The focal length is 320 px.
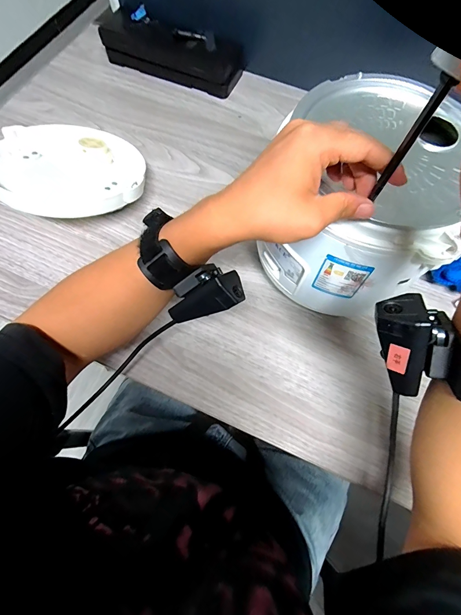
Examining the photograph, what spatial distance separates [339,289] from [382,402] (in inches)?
6.20

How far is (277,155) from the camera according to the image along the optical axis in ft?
0.700

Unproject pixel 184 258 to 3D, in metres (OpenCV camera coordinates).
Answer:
(-0.036, -0.039, 0.255)

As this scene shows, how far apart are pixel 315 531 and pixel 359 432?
0.224 m

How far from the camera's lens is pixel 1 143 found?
0.461 metres

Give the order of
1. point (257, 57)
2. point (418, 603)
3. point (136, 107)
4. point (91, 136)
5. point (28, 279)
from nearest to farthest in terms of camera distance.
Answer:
1. point (418, 603)
2. point (28, 279)
3. point (91, 136)
4. point (136, 107)
5. point (257, 57)

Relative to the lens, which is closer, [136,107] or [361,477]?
[361,477]

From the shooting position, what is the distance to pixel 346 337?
0.425 meters

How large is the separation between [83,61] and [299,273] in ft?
1.987

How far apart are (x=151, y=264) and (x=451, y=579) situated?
0.289 meters

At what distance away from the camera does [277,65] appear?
0.785 m

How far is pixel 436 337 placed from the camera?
0.201 metres

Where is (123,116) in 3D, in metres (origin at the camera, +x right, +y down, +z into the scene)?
(-0.186, -0.333, 0.566)

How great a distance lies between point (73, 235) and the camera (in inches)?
18.24

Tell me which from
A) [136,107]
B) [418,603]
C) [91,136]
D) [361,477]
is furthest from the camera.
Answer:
[136,107]

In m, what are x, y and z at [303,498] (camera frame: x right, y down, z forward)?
(0.111, 0.293, 0.497)

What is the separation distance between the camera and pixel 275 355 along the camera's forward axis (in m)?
0.409

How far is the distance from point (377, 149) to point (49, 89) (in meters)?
0.602

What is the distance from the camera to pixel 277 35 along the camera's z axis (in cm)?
74.0

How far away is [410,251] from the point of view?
27.0cm

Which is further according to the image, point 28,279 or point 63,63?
point 63,63

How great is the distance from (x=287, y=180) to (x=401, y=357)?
13.9 centimetres

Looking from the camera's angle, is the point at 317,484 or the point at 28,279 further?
the point at 317,484
